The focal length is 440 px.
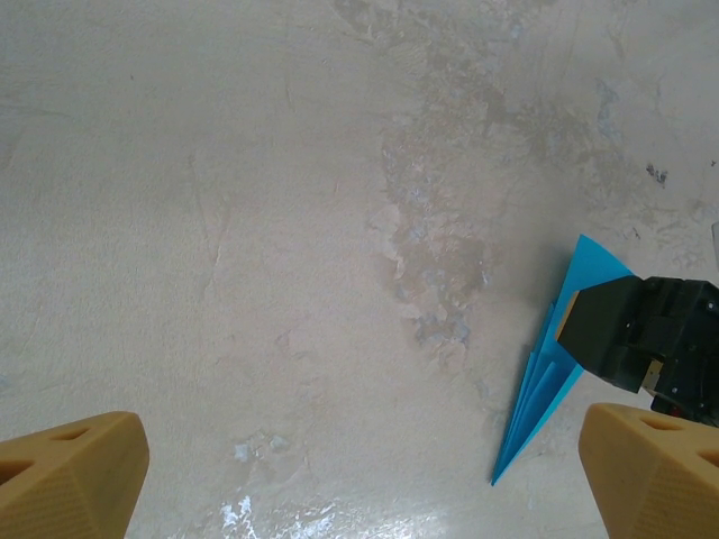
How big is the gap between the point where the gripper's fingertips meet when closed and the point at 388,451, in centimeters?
19.2

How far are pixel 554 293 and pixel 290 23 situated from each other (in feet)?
0.899

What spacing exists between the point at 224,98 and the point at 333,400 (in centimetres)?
18.9

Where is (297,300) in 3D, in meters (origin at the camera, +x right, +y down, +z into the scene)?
(-0.034, 0.020, 0.258)

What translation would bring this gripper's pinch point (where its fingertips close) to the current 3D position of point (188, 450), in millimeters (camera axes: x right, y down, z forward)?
(-87, 60, 130)

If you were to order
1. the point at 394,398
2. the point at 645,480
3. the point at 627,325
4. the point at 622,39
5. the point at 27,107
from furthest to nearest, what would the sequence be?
the point at 622,39 → the point at 394,398 → the point at 627,325 → the point at 27,107 → the point at 645,480

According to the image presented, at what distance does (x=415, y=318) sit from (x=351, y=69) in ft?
0.567

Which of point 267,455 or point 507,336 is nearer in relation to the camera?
point 267,455

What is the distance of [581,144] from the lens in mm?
380

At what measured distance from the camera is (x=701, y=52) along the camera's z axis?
1.583 ft

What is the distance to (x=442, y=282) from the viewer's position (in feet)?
0.988

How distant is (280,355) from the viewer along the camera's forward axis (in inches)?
9.82

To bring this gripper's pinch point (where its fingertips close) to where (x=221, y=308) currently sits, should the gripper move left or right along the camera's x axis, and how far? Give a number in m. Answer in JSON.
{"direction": "left", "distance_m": 0.074}

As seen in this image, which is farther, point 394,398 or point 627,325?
point 394,398

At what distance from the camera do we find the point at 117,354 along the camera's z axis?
0.217m

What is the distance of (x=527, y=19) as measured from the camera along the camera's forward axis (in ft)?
1.228

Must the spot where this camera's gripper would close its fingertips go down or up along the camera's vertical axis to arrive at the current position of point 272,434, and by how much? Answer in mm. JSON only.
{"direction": "down", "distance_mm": 58}

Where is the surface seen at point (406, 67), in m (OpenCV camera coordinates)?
(0.037, -0.143, 0.314)

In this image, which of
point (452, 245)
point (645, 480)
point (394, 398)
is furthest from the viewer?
point (452, 245)

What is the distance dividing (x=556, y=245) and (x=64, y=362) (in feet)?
1.114

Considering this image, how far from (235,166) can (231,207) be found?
0.080 ft

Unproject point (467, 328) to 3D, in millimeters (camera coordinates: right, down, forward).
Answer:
(78, 43, 304)

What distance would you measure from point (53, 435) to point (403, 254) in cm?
23.2

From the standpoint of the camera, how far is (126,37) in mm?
239

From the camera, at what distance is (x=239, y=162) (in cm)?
25.5

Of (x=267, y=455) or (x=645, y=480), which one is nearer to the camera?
(x=645, y=480)

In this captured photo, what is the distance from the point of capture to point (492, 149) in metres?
0.337
